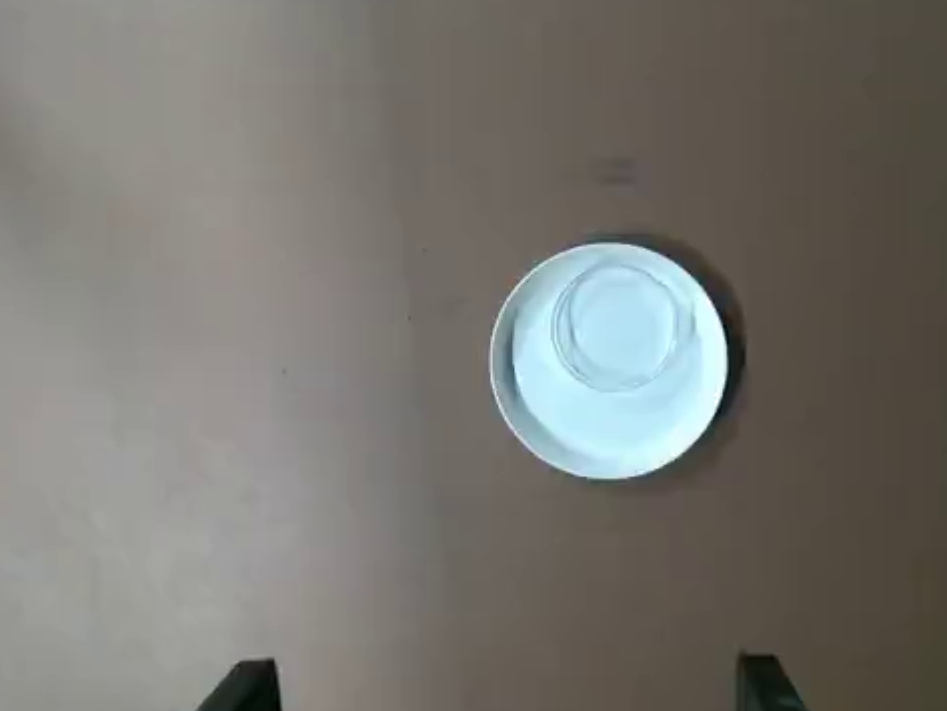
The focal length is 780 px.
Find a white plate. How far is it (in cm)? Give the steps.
Pixel: (609, 347)
Opposite edges: (491, 360), (727, 360)
Size in pixels = 727 − 491 = 236 px
Physical size ≈ 18.5 cm
Depth = focal length × physical size / size in pixels = 780 × 18.5 / 236 = 61.1 cm
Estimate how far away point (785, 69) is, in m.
0.58
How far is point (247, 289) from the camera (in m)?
0.63
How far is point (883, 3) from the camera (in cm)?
57.3
